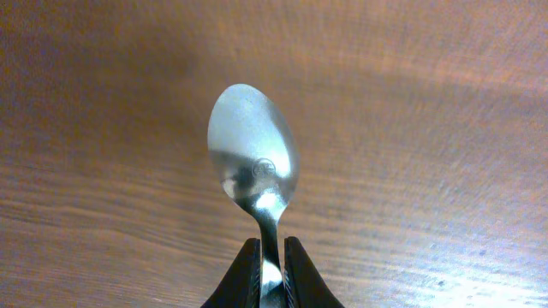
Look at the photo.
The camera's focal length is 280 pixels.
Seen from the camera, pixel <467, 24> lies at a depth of 13.1 cm.
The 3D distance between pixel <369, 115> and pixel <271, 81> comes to 5.1 cm.
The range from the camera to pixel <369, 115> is 13.6 cm.
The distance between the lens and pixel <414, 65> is 13.4 cm.
